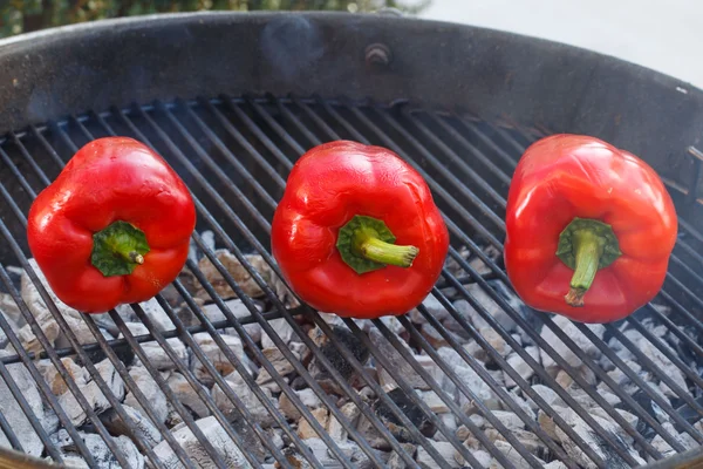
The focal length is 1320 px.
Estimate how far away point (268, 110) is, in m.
0.821
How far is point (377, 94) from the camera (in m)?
0.832
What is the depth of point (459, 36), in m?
0.809
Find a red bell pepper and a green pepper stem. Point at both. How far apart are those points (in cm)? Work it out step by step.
Red bell pepper: pixel (586, 229), depth ≈ 64.5 cm
Green pepper stem: pixel (586, 253), depth ≈ 63.3 cm
Gap across the image ≈ 1.2 cm
Depth gap = 64.5 − 63.3 = 1.2 cm
Distance = √(gap across the image² + depth gap²) = √(1.2² + 1.2²) = 1.7 cm
